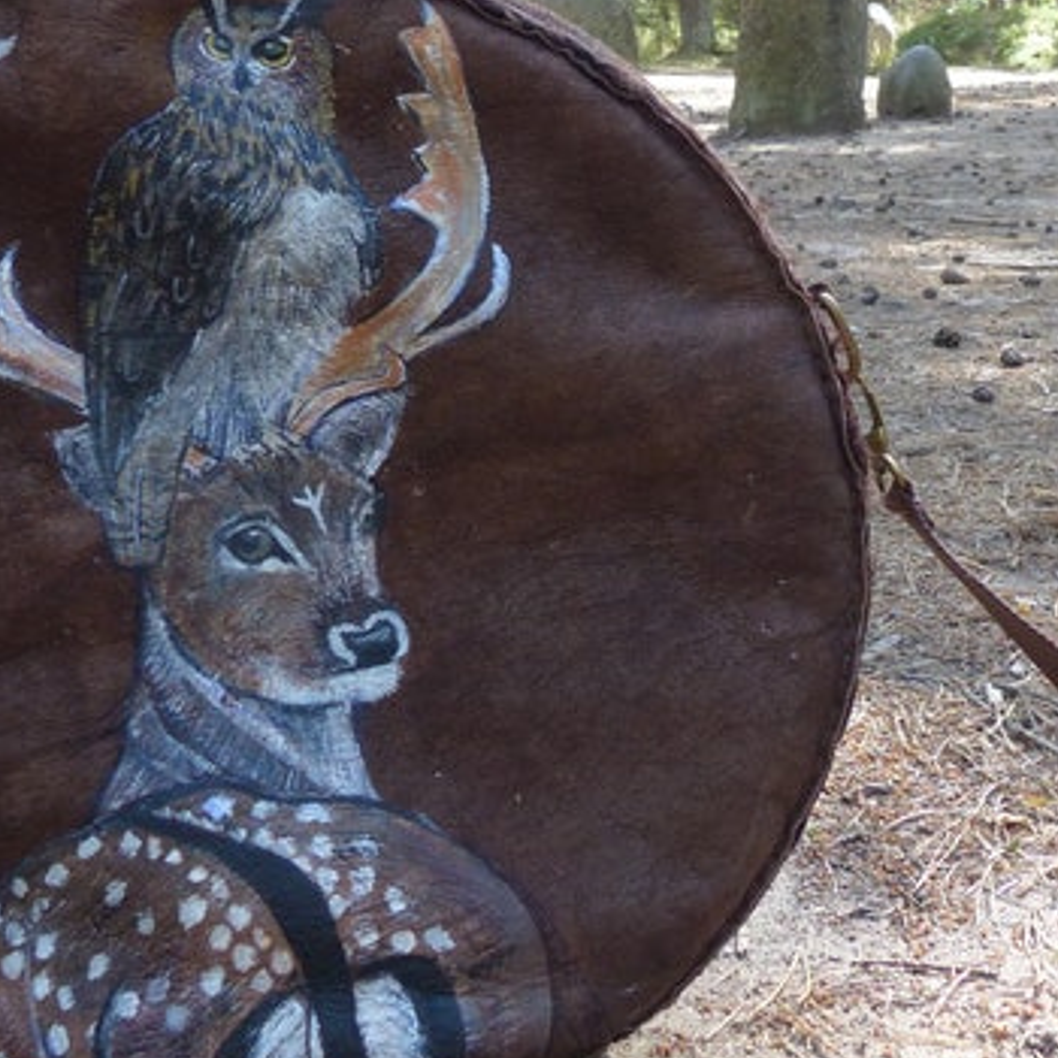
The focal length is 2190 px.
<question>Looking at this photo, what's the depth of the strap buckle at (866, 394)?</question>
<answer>63.5cm</answer>
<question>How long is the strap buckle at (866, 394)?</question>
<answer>6.6cm</answer>
